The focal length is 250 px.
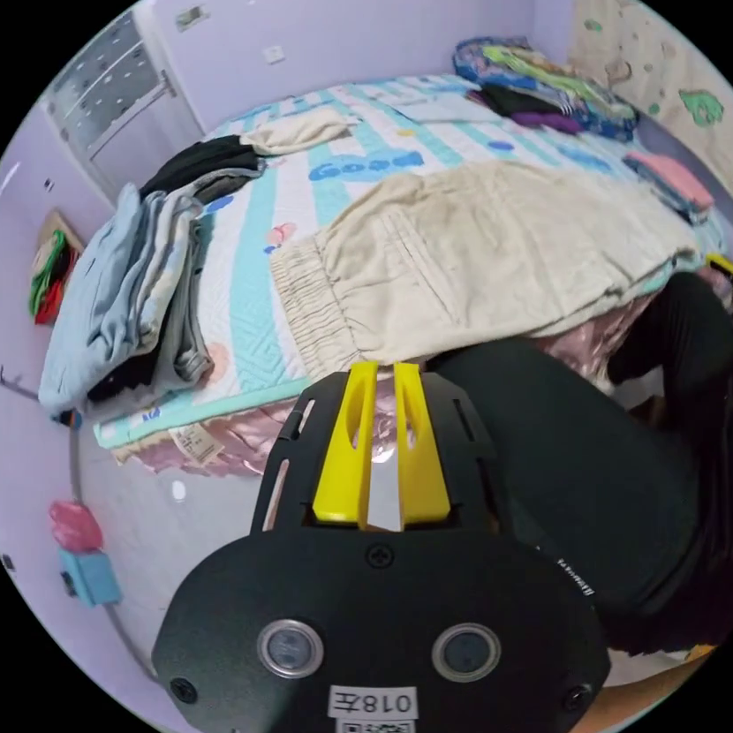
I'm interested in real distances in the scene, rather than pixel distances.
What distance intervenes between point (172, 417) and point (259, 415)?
0.510 ft

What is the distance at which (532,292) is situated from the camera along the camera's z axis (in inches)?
12.15

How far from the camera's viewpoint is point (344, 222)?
1.034 ft

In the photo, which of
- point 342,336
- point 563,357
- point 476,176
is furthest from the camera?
point 563,357

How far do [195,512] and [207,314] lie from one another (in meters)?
1.185

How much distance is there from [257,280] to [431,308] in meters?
0.292

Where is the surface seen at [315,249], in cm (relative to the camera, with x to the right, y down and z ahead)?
(-7.0, -15.6, 31.0)

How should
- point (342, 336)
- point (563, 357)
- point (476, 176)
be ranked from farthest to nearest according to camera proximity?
point (563, 357)
point (476, 176)
point (342, 336)

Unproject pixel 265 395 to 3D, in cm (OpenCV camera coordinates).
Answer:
(-15.0, 4.2, 35.1)

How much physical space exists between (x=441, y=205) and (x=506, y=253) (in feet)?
0.414

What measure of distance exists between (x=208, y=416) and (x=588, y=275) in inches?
26.34

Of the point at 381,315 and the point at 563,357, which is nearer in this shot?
the point at 381,315

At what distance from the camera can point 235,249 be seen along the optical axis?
0.431m

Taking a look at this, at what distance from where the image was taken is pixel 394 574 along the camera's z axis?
4.3 cm

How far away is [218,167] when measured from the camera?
495mm

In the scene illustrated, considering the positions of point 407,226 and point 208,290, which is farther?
point 208,290

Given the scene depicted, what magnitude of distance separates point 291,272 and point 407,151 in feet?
1.792

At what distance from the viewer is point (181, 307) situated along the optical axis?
36.0 centimetres

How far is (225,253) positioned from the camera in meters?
0.433

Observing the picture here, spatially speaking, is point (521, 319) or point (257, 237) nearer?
point (521, 319)

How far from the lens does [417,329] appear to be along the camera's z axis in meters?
0.281

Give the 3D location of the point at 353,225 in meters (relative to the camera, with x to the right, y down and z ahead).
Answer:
(-0.020, -0.194, 0.311)

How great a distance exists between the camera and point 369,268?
30.1cm
